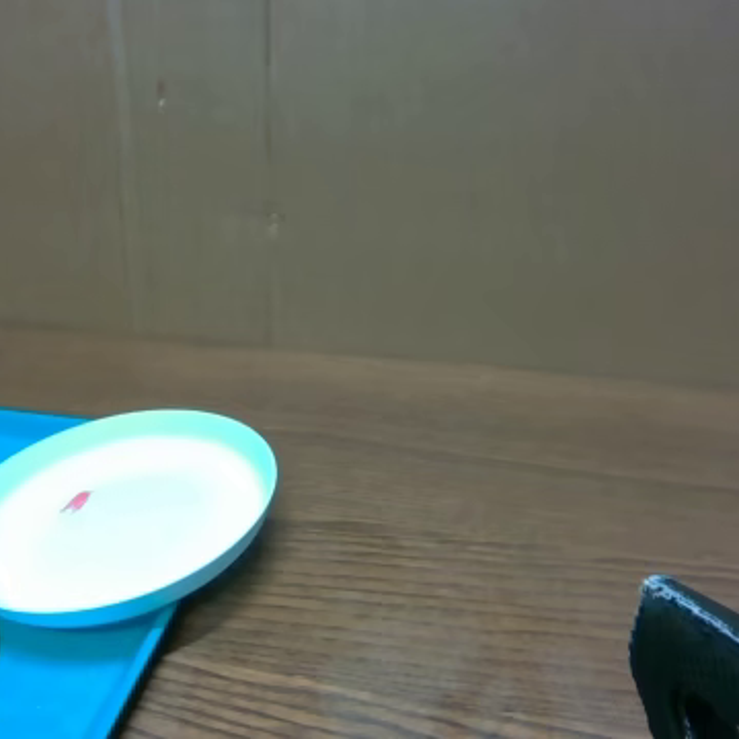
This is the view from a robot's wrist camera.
Query: Which way is the light cyan plate at (113, 516) from the gripper, left or right?
Result: left
Query: In the direction the gripper is pointing, how far off is the light cyan plate at (113, 516) in meters? Number only.
Result: 0.252
